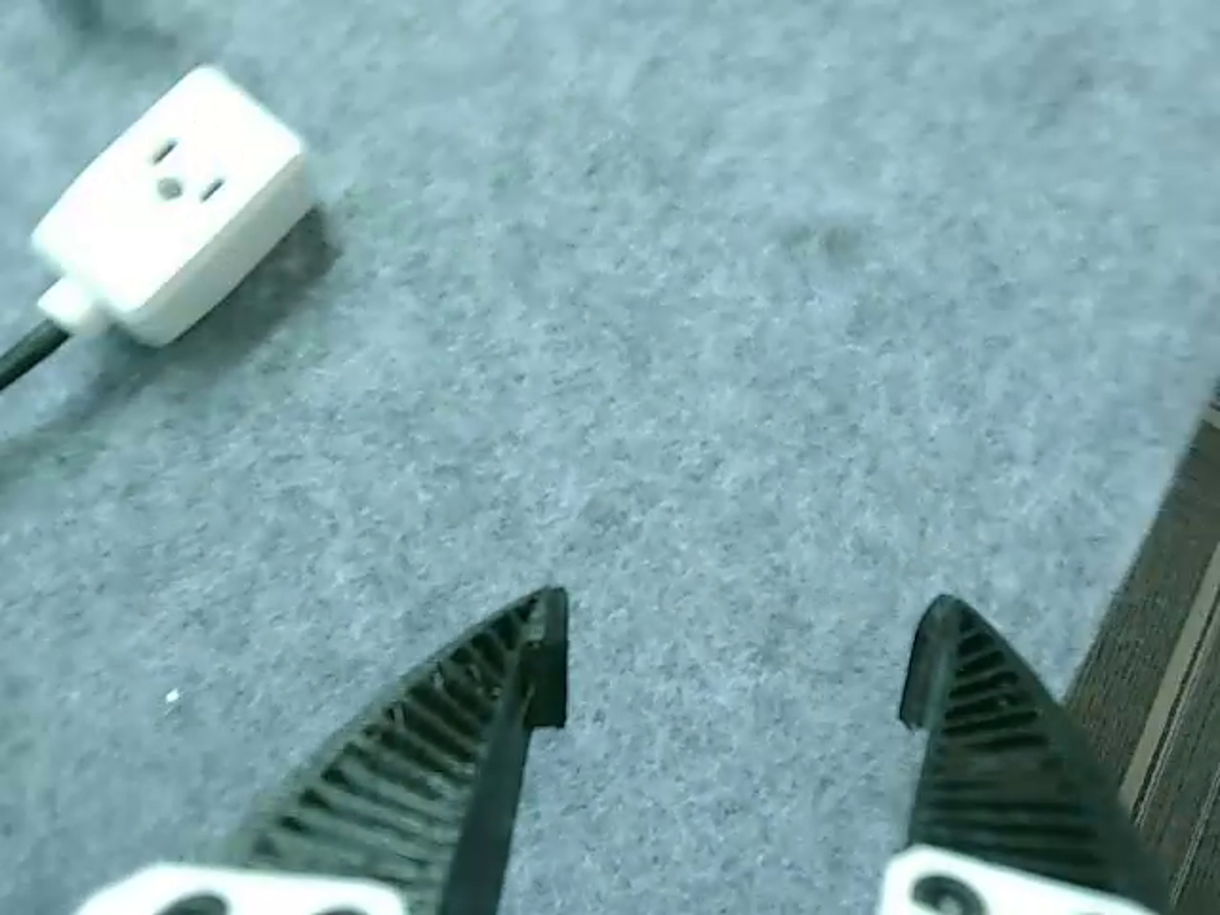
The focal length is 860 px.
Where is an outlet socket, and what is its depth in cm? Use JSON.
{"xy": [166, 206], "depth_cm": 16.2}
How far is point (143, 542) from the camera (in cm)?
17.0
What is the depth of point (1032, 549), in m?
0.202
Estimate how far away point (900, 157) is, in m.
0.217
